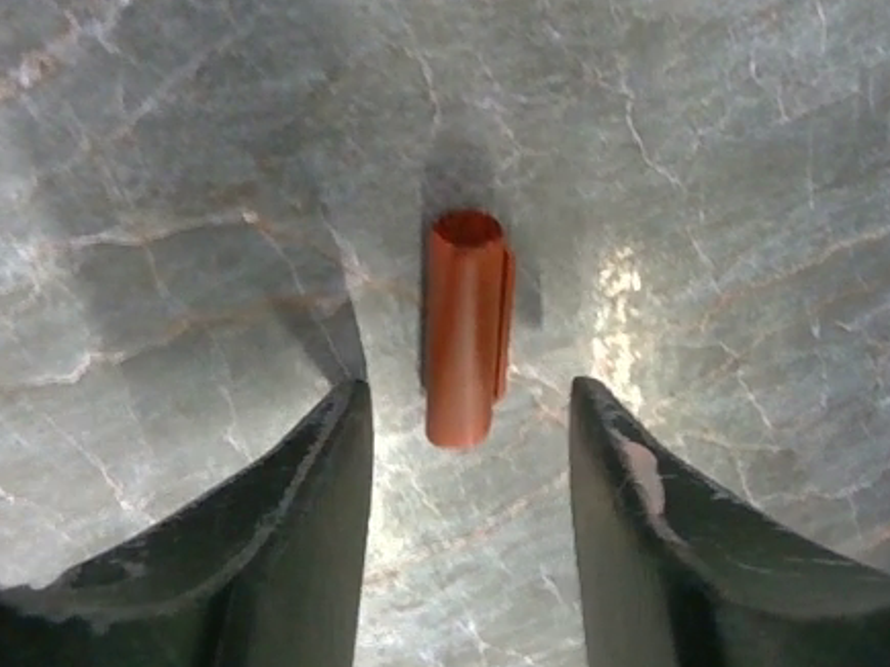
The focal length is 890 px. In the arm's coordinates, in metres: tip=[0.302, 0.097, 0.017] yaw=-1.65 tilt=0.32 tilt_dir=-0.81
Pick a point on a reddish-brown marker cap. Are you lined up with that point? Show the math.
Reddish-brown marker cap: pixel (469, 262)
Where the gripper would land: (468, 397)
Error right in the picture ≈ 0.000 m
Error up in the picture ≈ 0.029 m
Picture right, in the arm's axes = (cos(yaw), sin(yaw)) = (cos(-1.65), sin(-1.65)) = (-0.079, -0.997)
Picture up, in the arm's axes = (-sin(yaw), cos(yaw)) = (0.997, -0.079)
Move = error right × picture right + error up × picture up = 0.000 × (-0.079, -0.997) + 0.029 × (0.997, -0.079) = (0.029, -0.002) m
Goal = tip + move = (0.302, 0.097) + (0.029, -0.002) = (0.331, 0.095) m
Distance to move = √(0.029² + (-0.002)²) = 0.029 m
Lined up (within 0.02 m)? 0.029 ≥ 0.02, so no
